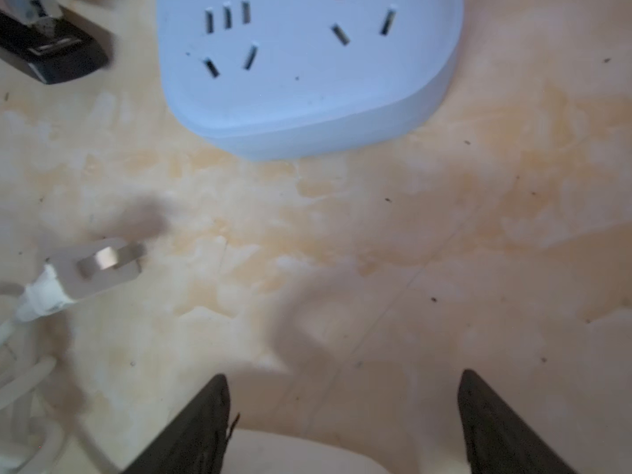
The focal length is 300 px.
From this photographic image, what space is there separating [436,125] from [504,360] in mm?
79

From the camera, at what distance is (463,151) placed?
100 millimetres

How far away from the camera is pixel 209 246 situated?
0.424 feet

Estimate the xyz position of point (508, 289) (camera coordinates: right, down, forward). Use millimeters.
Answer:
(65, 17, 95)

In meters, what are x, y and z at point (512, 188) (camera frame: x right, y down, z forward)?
(0.067, -0.016, 0.096)

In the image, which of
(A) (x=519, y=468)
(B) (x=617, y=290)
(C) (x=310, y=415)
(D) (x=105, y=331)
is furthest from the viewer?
(D) (x=105, y=331)

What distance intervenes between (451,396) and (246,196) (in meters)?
0.10

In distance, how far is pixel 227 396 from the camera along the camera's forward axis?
0.327 ft

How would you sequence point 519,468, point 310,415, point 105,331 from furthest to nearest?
1. point 105,331
2. point 310,415
3. point 519,468

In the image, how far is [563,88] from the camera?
3.60 inches

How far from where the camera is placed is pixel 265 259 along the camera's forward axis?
121 mm

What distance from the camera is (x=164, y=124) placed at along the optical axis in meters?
0.14

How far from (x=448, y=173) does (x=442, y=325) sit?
5.0cm

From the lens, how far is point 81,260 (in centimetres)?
11.7

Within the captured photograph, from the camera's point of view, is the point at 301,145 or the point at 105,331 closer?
the point at 301,145

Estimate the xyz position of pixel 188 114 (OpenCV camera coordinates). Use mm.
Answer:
(-41, -38, 99)

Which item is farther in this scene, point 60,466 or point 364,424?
point 60,466

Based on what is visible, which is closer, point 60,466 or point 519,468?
point 519,468

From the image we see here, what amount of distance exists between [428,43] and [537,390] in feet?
0.34

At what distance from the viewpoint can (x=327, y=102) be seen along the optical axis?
85 millimetres

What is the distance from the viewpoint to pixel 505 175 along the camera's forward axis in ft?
0.32

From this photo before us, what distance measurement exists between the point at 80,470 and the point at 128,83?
16.3 centimetres

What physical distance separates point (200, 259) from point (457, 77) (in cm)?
12.1
